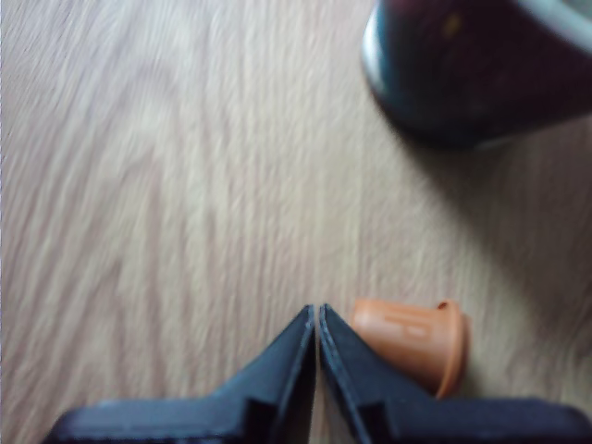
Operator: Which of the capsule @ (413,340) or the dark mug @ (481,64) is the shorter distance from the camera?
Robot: The dark mug
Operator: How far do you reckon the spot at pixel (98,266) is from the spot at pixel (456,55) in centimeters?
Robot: 11.6cm
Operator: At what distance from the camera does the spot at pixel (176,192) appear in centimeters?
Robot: 13.7cm
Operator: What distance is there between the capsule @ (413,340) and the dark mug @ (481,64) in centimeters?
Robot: 7.3cm
